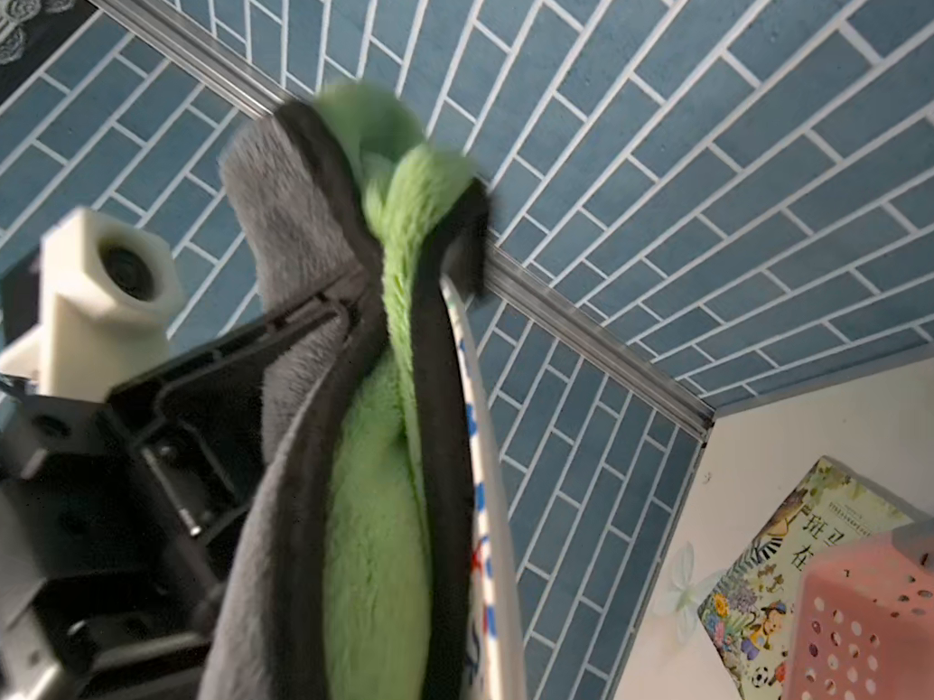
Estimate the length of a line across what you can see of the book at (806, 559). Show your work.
Actual size: about 19.4 cm
Endpoints: (732, 678), (857, 479)
Apparent size = sqrt((857 - 732)^2 + (678 - 479)^2) = 235 px
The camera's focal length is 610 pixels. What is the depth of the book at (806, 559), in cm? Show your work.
Distance from the camera = focal length * actual size / apparent size = 610 * 19.4 / 235 = 50.4 cm
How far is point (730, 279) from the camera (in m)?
0.60
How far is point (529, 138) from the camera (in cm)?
57.2
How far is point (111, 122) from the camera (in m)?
0.62
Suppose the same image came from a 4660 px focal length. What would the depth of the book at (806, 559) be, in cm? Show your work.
Distance from the camera = focal length * actual size / apparent size = 4660 * 19.4 / 235 = 384.7 cm
